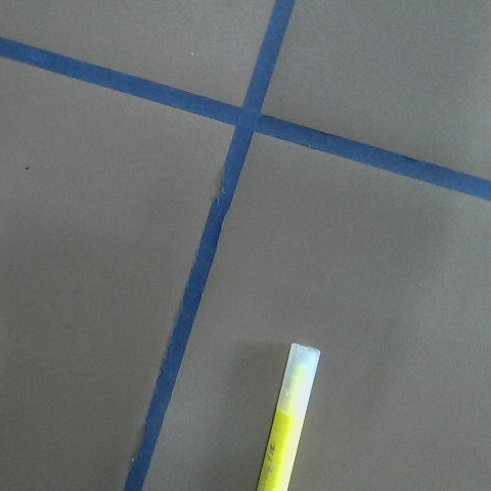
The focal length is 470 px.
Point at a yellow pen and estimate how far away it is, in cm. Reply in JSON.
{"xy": [302, 357], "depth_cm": 25.6}
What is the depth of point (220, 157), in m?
0.26
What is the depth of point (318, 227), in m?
0.26
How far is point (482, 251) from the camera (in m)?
0.25
